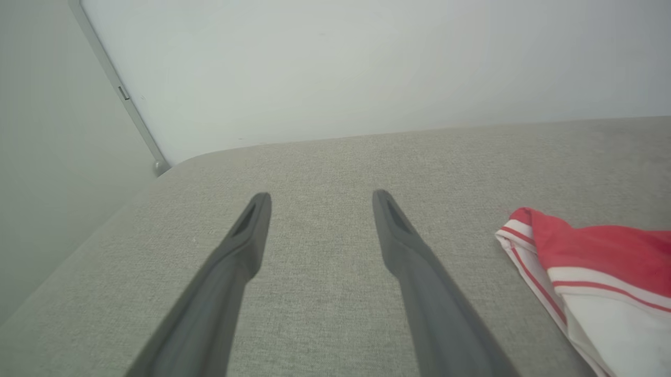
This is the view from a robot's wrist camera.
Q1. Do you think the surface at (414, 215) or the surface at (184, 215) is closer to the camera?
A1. the surface at (414, 215)

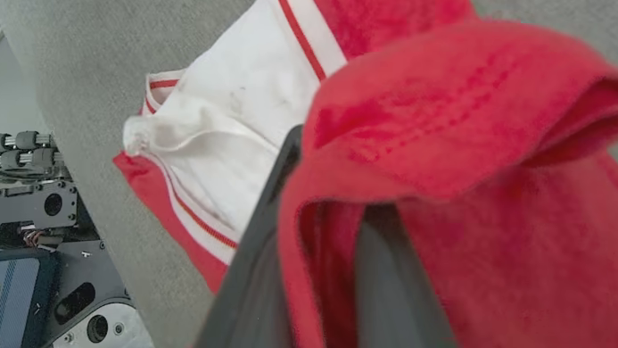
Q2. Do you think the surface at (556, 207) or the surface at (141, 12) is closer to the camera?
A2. the surface at (556, 207)

